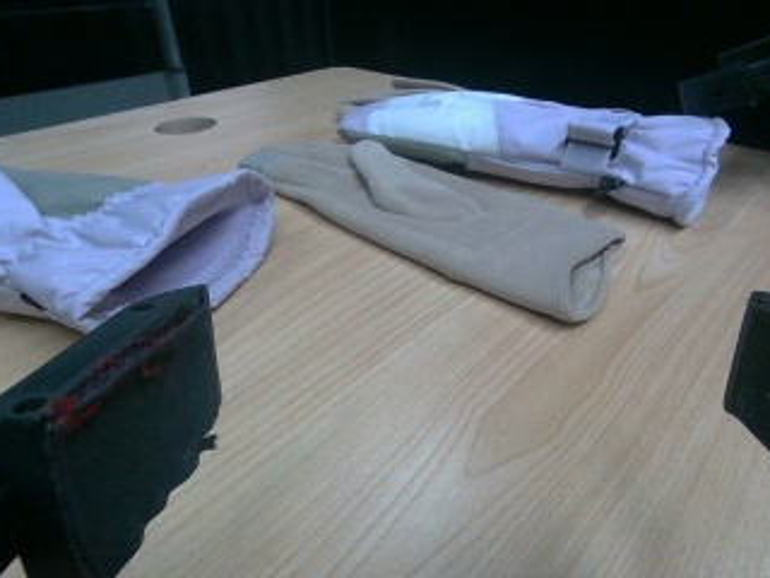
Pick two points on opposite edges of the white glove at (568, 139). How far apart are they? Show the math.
Actual size ~ 21.3 cm
Edges: (395, 96), (713, 175)
Size in the image = sqrt((713 - 395)**2 + (175 - 96)**2) = 328 px
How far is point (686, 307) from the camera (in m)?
0.224
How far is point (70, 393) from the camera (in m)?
0.057
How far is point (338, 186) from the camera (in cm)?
30.0
